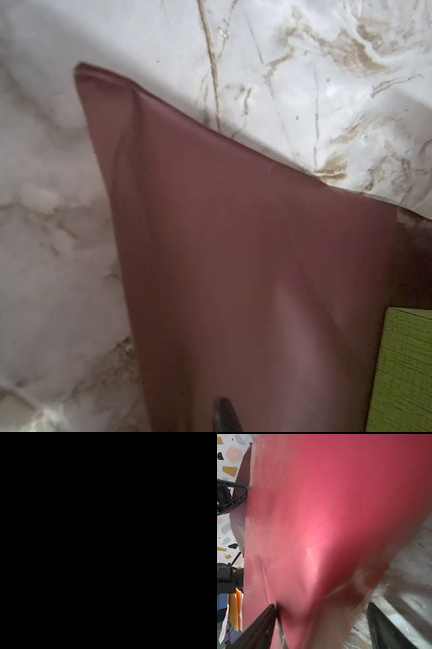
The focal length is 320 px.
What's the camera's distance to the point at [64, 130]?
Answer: 0.104 metres.
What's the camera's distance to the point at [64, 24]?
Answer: 0.104 metres.
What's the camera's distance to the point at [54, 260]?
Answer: 0.103 metres.
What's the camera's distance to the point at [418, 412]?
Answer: 0.184 metres.
